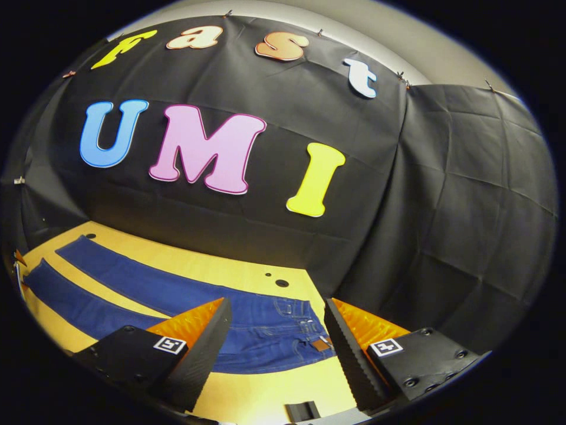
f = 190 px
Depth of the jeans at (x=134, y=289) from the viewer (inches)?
15.6 inches.
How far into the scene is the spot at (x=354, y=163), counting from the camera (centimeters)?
76.1 centimeters.
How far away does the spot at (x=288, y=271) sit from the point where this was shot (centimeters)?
83.0 centimeters.
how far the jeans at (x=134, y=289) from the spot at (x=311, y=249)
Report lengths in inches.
29.2 inches.
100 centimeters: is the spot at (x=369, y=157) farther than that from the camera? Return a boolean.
False
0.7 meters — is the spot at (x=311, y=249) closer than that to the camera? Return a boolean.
False
